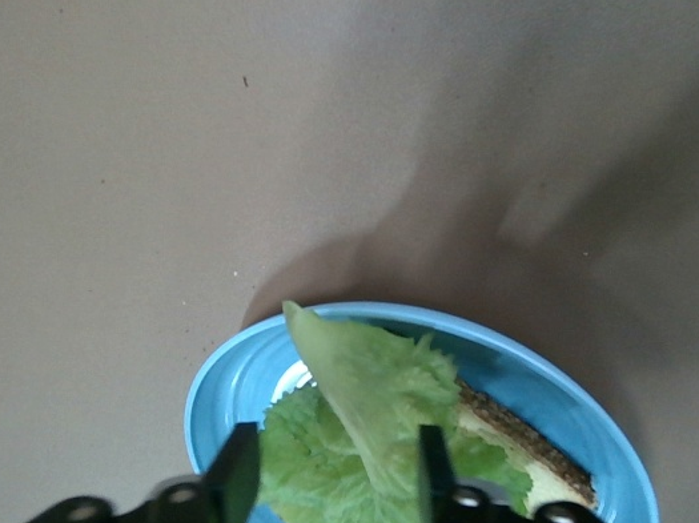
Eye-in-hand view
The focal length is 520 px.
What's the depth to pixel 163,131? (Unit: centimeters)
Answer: approx. 19.4 centimeters
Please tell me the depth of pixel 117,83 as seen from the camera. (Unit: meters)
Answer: approx. 0.191 meters
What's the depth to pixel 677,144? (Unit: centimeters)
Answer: approx. 14.1 centimeters
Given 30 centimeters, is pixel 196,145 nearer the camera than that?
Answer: yes
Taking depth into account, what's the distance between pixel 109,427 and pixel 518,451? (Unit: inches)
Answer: approx. 9.2 inches
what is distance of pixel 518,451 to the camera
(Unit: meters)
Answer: approx. 0.188 meters
